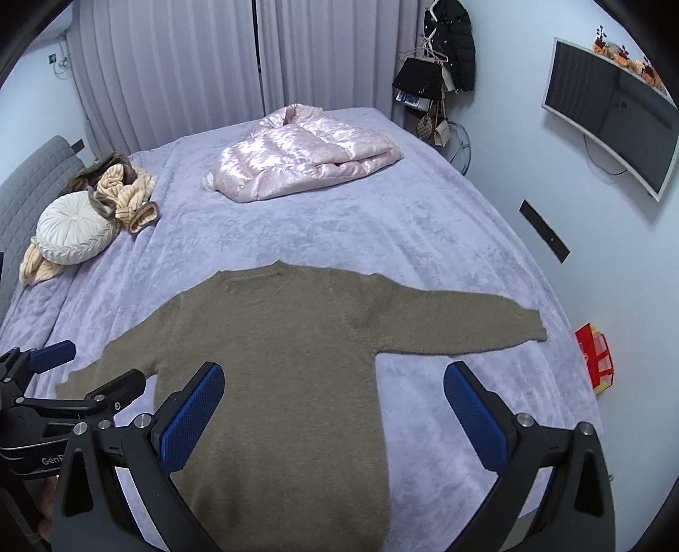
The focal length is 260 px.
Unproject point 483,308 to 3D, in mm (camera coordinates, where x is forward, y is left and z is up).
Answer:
(460, -299, -37)

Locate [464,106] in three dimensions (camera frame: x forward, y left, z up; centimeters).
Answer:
(137.3, -95.8, 133.0)

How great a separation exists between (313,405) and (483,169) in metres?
1.818

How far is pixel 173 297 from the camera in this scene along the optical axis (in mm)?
514

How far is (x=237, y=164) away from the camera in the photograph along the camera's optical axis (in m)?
0.792

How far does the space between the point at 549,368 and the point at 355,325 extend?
0.422 metres

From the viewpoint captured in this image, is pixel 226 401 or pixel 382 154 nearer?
pixel 226 401

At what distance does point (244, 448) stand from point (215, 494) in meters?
0.100

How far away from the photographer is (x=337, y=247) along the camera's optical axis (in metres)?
0.576

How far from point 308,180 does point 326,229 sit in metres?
0.191

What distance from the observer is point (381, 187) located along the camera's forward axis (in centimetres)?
72.5

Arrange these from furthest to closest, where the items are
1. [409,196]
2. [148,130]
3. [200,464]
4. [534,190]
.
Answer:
1. [148,130]
2. [534,190]
3. [409,196]
4. [200,464]

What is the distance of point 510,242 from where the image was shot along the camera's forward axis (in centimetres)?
57.8

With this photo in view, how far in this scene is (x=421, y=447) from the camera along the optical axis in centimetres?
33.1

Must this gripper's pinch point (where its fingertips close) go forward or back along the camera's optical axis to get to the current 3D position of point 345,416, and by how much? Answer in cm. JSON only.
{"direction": "forward", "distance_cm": 24.1}

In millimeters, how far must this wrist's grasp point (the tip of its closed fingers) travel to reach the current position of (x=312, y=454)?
292

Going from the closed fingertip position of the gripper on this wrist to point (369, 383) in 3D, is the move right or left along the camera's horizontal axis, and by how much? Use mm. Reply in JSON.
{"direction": "right", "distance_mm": 58}

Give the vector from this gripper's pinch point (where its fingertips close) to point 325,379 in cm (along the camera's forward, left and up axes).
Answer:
(28.0, 1.4, -11.0)

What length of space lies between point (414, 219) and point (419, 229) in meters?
0.041

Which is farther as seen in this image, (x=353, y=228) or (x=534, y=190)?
(x=534, y=190)

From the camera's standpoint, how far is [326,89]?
1.377 m

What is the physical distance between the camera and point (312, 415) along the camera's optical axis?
0.373 m

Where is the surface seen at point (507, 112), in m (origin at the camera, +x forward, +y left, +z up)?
(1.018, -1.039, 1.055)

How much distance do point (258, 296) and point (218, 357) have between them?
14.7 centimetres

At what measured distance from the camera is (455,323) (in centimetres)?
45.1

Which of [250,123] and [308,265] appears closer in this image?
[308,265]

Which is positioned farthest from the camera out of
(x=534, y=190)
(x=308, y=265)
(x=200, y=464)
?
(x=534, y=190)
